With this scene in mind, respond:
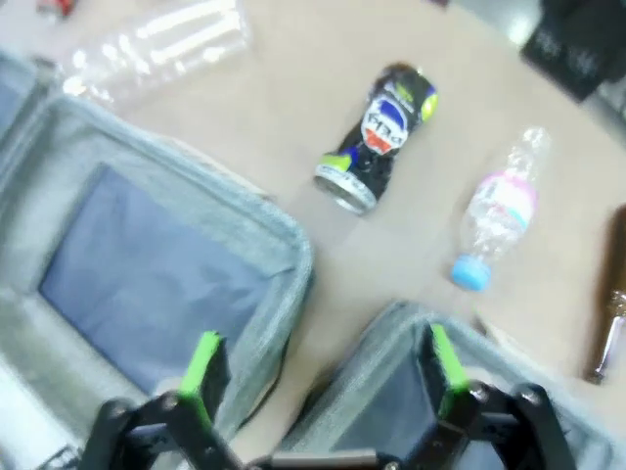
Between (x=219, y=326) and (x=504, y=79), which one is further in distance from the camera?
(x=504, y=79)

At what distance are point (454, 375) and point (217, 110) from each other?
315 mm

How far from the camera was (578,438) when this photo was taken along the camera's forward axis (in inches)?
9.57

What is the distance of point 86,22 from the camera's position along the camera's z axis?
0.36 m

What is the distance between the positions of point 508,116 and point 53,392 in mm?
500

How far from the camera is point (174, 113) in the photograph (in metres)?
0.33

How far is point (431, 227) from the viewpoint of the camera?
1.016 feet

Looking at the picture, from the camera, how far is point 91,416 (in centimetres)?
21.9

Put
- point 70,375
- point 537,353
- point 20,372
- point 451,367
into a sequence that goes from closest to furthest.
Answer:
point 451,367, point 20,372, point 70,375, point 537,353

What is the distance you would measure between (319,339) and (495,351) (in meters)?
0.15

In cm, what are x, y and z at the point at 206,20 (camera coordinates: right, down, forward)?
(-12.5, -25.8, 34.5)

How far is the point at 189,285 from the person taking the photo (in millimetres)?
305

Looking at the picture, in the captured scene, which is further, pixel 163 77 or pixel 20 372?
pixel 163 77

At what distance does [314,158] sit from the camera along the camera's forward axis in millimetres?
321

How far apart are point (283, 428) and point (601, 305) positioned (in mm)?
355

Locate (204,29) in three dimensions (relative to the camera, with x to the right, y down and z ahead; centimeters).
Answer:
(-12.4, -24.2, 34.4)

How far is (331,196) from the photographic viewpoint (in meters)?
0.32

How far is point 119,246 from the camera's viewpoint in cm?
31.1

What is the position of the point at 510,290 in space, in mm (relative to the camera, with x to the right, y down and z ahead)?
(187, 46, 300)

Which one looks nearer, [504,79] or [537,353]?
[537,353]

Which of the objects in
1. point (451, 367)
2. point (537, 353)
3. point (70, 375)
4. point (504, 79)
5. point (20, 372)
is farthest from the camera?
point (504, 79)

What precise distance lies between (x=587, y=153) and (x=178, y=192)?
0.45m

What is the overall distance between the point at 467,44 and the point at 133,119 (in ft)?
1.25
